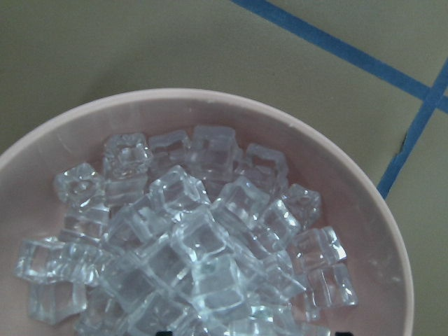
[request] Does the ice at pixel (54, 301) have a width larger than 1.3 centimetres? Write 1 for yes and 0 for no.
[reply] 1
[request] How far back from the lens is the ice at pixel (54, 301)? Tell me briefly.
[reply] Roughly 17.5 centimetres.
